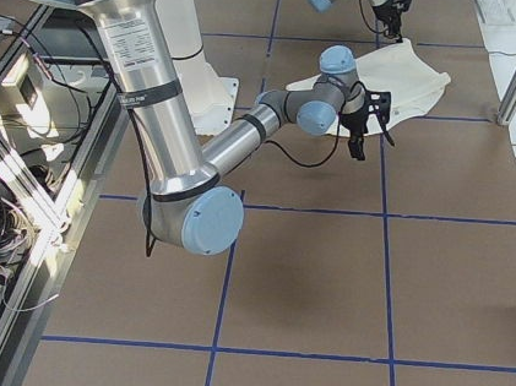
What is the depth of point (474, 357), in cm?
101.1
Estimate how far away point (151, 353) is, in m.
1.012
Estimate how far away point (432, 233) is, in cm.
120.1
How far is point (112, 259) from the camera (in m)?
1.153
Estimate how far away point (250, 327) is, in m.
1.050
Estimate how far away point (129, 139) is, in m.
1.396
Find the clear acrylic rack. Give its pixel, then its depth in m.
(497, 6), 1.983 m
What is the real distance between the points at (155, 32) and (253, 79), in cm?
96.8
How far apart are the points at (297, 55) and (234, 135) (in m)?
0.820
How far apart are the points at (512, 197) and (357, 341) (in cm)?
62.3
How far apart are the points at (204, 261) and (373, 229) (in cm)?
45.1
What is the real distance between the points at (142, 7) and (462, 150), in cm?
104.9
